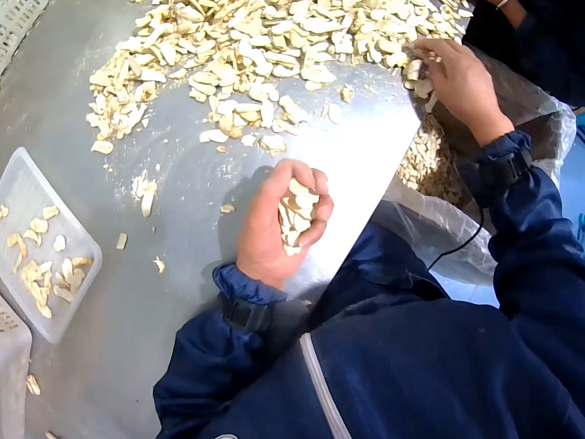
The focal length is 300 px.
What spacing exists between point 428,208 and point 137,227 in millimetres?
449

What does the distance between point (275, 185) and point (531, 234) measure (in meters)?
0.297

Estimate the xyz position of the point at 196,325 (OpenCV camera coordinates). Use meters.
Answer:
(-0.111, 0.122, 0.317)

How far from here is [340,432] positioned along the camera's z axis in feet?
0.548

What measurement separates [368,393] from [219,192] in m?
0.279

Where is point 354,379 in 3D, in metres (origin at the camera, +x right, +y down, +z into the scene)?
(0.047, 0.119, 0.197)

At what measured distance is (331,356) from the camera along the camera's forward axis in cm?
22.8

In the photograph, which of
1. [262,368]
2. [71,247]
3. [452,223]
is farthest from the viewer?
[452,223]

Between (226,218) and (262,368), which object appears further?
(226,218)

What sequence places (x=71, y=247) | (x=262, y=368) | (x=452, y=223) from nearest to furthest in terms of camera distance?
1. (x=262, y=368)
2. (x=71, y=247)
3. (x=452, y=223)

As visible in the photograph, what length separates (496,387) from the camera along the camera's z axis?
0.132 metres

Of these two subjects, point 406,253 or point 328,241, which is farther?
point 406,253

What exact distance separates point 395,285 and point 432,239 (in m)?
0.220

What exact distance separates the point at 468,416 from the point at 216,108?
399 millimetres

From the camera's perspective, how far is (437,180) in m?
0.826

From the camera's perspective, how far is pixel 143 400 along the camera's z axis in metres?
0.355

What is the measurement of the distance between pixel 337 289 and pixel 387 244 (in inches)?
6.20

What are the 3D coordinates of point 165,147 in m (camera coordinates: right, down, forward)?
(-0.166, -0.095, 0.359)

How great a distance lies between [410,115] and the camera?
1.217ft

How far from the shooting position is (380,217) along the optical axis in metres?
0.522

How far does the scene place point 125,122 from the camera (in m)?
0.349

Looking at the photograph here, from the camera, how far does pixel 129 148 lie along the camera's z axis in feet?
1.161
